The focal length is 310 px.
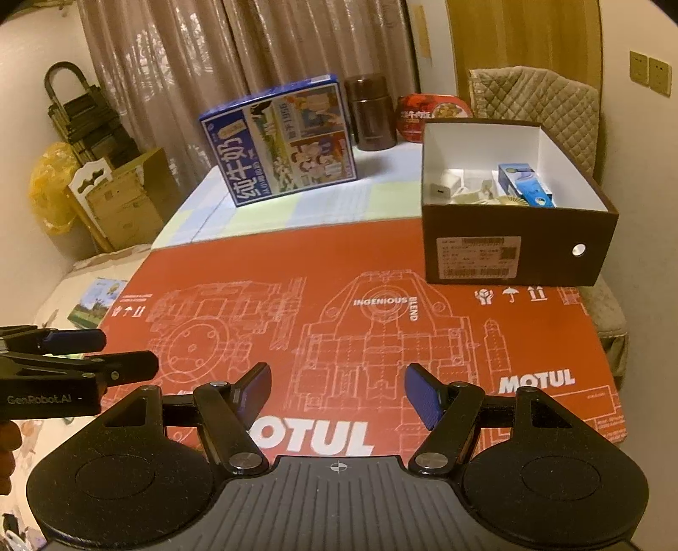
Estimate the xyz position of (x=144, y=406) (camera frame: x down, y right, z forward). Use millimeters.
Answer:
(32, -55, 75)

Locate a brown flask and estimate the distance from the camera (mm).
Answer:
(373, 115), 674 mm

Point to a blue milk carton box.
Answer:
(288,148)

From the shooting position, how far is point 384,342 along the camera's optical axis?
350 mm

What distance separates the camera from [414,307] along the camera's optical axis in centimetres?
37.7

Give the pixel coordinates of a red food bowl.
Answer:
(432, 112)

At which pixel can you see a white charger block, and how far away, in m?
(441, 189), 0.514 m

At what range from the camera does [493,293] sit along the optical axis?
1.189ft

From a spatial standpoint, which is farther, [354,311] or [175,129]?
[175,129]

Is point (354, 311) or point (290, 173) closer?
point (354, 311)

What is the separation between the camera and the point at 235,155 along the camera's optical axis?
576 millimetres

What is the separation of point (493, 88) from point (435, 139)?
0.305 meters

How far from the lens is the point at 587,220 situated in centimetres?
26.4

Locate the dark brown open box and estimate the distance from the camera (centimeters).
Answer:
(509, 237), 31.4 centimeters

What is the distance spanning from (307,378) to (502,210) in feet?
0.903

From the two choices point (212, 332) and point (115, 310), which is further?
point (115, 310)

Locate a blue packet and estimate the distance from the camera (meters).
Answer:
(526,187), 0.431 meters

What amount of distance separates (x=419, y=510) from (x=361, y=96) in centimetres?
78.3

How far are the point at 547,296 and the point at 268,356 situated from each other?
353 millimetres

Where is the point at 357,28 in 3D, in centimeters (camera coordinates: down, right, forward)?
(-125.6, 9.5, 112.4)

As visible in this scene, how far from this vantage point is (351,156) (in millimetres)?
595

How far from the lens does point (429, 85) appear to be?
1.065 meters

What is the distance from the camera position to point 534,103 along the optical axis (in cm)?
61.5
